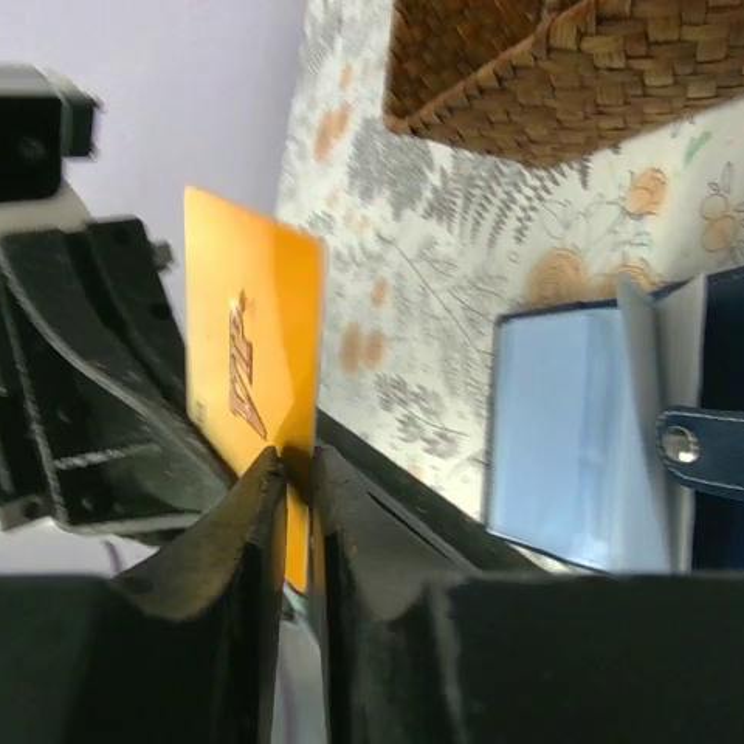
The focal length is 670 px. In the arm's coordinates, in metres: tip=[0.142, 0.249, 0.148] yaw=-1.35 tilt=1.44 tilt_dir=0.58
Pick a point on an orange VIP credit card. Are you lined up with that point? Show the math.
Orange VIP credit card: at (253, 259)
Where the gripper would land if it went straight down: (648, 485)
Error right in the picture ≈ 0.019 m (measured in the arm's xy plane; from this camera angle, the point appears left of the landing spot)
Error up in the picture ≈ 0.038 m
Picture right, in the arm's axes = (cos(yaw), sin(yaw)) = (cos(-1.35), sin(-1.35)) = (0.219, -0.976)
Picture up, in the arm's axes = (-sin(yaw), cos(yaw)) = (0.976, 0.219)
Move = error right × picture right + error up × picture up = 0.019 × (0.219, -0.976) + 0.038 × (0.976, 0.219) = (0.041, -0.010) m
Target = tip + move = (0.142, 0.249) + (0.041, -0.010) = (0.183, 0.239) m
Length of the move = √(0.041² + (-0.010)²) = 0.042 m
Lined up (within 0.02 m)? 0.042 ≥ 0.02, so no
